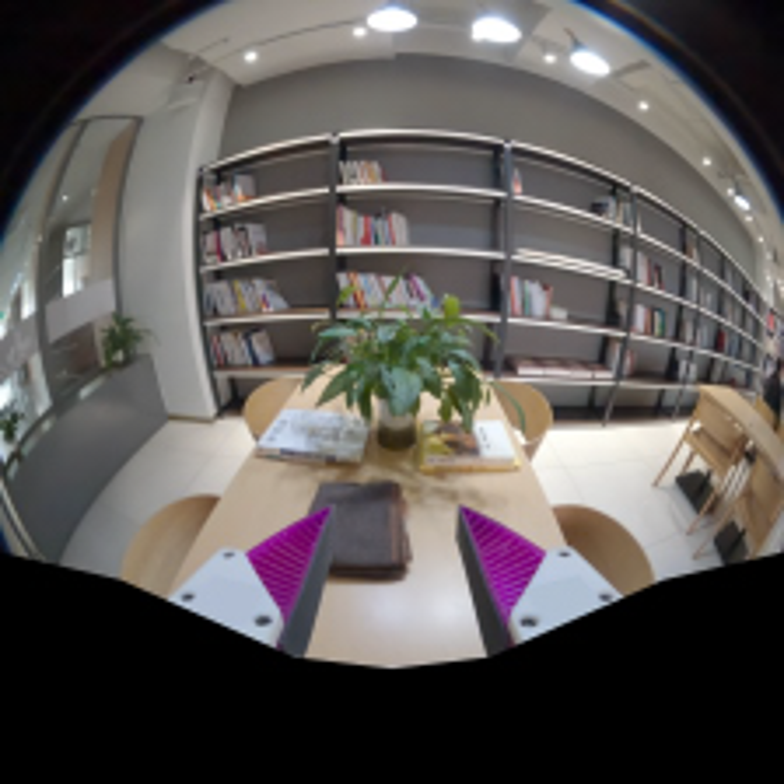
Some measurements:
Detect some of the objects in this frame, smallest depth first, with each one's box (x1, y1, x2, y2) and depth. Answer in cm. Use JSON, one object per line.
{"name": "wooden table", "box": [175, 434, 564, 665], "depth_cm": 35.3}
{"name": "wooden chair", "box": [553, 504, 654, 595], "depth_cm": 47.2}
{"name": "dark brown leather notebook", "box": [312, 483, 413, 578], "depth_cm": 48.4}
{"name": "yellow book", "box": [416, 420, 522, 472], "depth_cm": 67.5}
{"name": "white book", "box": [256, 410, 368, 462], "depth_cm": 73.6}
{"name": "wooden chair", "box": [497, 382, 553, 458], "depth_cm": 99.7}
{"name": "wooden chair", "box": [242, 378, 301, 441], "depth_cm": 105.7}

